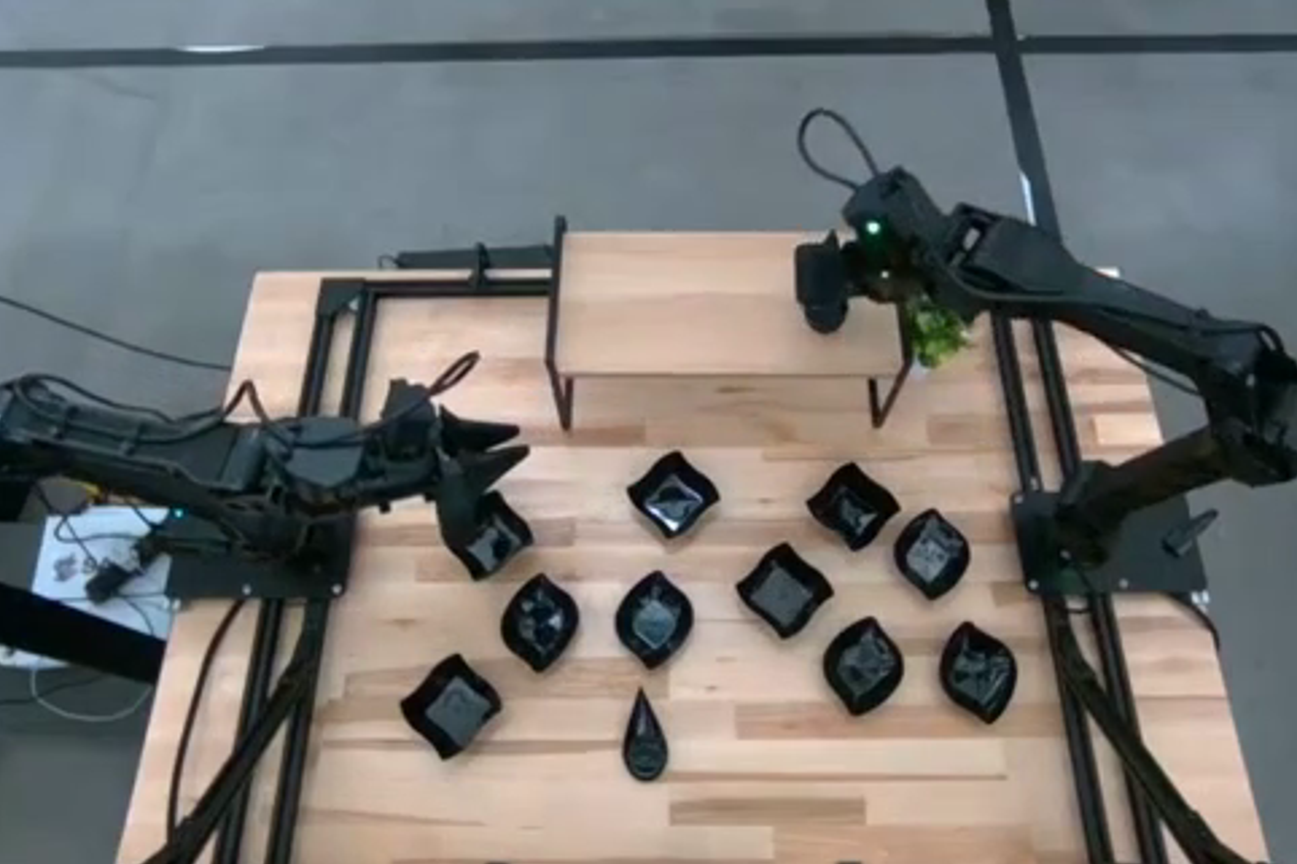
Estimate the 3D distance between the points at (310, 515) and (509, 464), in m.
0.18
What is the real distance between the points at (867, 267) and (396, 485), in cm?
49.7
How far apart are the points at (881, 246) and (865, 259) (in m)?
0.10
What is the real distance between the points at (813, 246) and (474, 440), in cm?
38.5
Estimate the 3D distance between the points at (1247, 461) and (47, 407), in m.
1.00
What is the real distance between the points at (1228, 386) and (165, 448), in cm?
87.3
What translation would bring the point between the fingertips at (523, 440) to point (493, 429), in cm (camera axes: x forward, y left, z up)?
-0.2, 2.9, 1.1
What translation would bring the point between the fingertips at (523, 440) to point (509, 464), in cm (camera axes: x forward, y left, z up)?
-2.0, 1.0, -2.3
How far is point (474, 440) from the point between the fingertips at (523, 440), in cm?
4.8
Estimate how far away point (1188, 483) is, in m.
0.78
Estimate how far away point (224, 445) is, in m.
0.75
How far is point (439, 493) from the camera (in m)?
0.75
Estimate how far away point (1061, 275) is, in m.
0.69
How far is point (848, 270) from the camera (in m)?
0.86
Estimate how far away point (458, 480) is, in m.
0.76
